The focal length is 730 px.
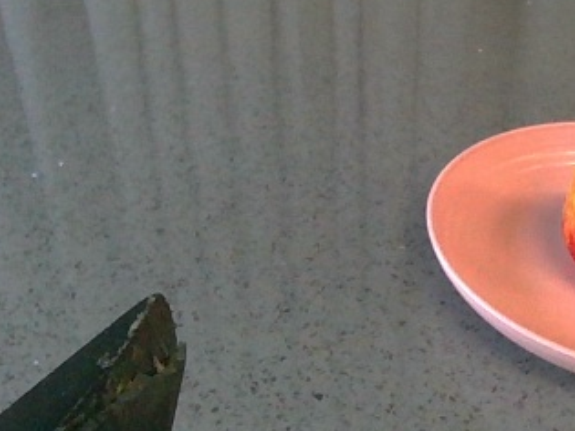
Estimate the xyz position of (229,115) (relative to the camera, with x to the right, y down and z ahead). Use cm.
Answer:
(-3.8, -6.7, 49.7)

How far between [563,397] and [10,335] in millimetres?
230

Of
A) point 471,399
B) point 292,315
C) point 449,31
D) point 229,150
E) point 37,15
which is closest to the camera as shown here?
point 471,399

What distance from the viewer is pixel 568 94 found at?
49.9 cm

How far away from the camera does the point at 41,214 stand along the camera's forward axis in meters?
0.410

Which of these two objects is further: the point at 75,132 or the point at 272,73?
the point at 272,73

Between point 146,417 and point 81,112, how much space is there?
44.8 cm

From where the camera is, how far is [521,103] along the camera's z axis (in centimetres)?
48.9

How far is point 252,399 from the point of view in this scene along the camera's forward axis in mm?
291

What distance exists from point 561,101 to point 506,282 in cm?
21.7

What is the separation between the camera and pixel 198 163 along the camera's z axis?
0.447 m

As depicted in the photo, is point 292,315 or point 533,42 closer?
point 292,315

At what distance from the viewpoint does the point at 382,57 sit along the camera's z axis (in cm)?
57.1

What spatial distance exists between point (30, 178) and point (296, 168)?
15.2 cm

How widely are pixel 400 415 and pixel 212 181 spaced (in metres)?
0.197

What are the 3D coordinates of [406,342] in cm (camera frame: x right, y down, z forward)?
(5.0, 5.3, 30.7)

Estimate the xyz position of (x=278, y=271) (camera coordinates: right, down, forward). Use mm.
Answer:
(-3, 26, 355)

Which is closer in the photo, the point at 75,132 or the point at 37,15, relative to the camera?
the point at 75,132

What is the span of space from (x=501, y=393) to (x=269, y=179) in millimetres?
194

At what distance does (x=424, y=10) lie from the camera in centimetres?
65.6

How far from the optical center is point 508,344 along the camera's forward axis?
11.81 inches

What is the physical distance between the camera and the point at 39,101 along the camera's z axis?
532mm

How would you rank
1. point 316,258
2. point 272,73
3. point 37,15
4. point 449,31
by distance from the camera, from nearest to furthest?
point 316,258, point 272,73, point 449,31, point 37,15
